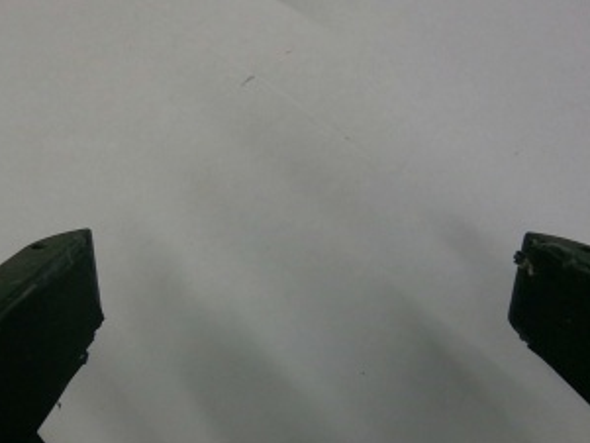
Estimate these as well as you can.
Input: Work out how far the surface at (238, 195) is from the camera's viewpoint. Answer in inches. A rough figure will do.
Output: 5 in
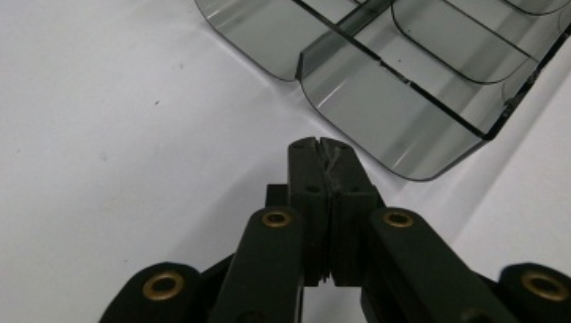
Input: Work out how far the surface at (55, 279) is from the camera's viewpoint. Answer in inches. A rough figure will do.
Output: 4 in
